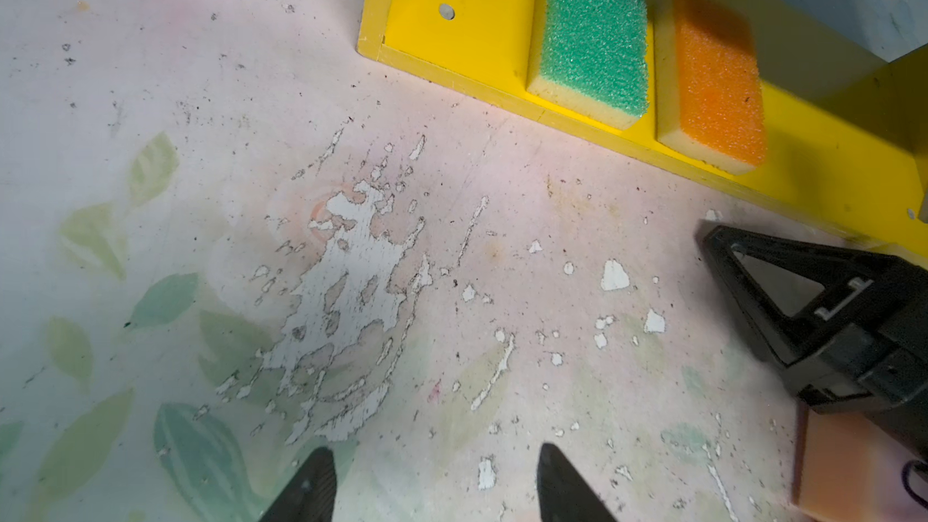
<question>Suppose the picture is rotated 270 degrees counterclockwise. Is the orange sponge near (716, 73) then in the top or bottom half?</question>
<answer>Bottom.</answer>
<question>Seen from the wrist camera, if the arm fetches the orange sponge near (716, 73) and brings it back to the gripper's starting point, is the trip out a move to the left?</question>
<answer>No.</answer>
